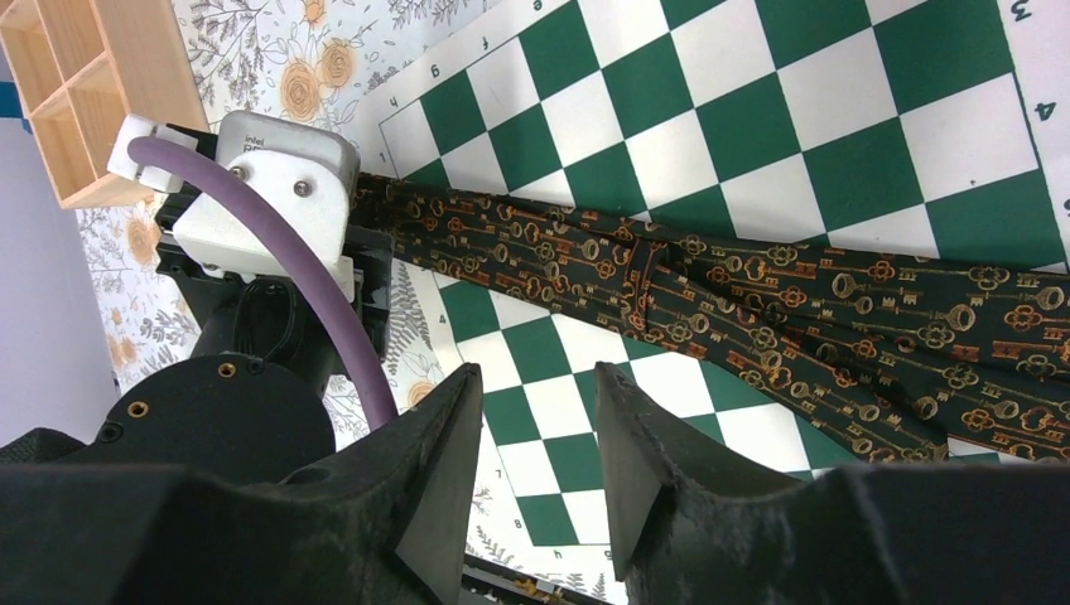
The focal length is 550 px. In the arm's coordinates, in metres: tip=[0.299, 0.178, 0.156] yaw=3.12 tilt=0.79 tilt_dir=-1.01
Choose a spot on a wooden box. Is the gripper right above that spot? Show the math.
Wooden box: pixel (109, 56)
Spot straight below the gripper: (676, 285)
Offset right in the image ≈ -0.396 m
Offset up in the image ≈ 0.138 m
Image right, in the arm's axes = (cos(yaw), sin(yaw)) = (cos(3.12), sin(3.12)) = (-1.000, 0.022)
Image up, in the arm's axes = (-sin(yaw), cos(yaw)) = (-0.022, -1.000)
Move = offset right · image right + offset up · image up = -0.396 · (-1.000, 0.022) + 0.138 · (-0.022, -1.000) = (0.393, -0.147) m
Goal = tip + move = (0.299, 0.178) + (0.393, -0.147) = (0.692, 0.031) m
Distance to move = √(0.393² + (-0.147)²) = 0.420 m
Lined up (within 0.02 m)? 0.420 ≥ 0.02, so no
